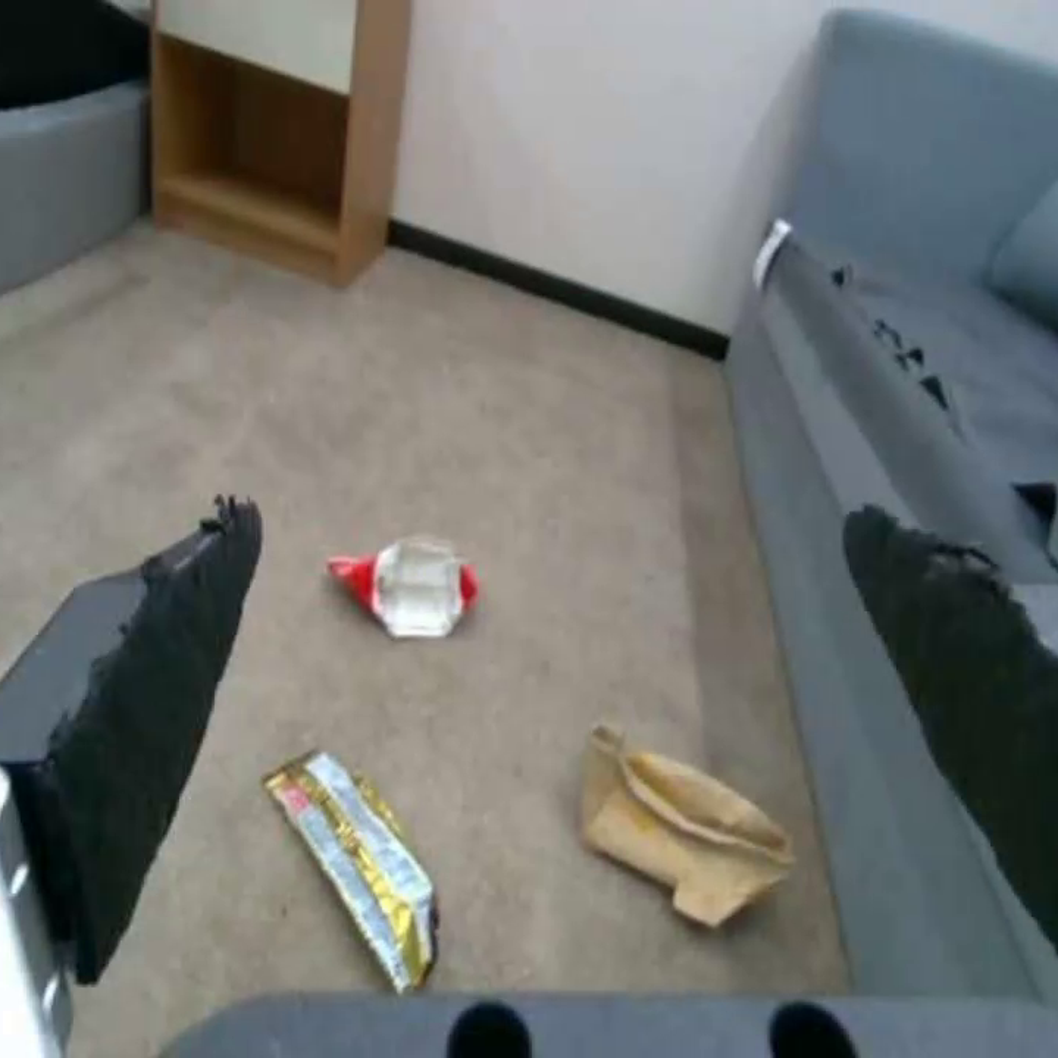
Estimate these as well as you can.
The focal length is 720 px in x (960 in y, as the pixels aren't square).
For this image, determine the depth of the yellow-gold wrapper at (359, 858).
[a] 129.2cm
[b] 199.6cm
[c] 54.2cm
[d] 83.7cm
c

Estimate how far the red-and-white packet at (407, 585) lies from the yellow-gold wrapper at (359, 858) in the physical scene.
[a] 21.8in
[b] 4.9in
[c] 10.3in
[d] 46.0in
c

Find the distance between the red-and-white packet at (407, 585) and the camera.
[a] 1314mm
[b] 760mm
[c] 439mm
b

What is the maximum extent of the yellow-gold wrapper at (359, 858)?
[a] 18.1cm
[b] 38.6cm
a

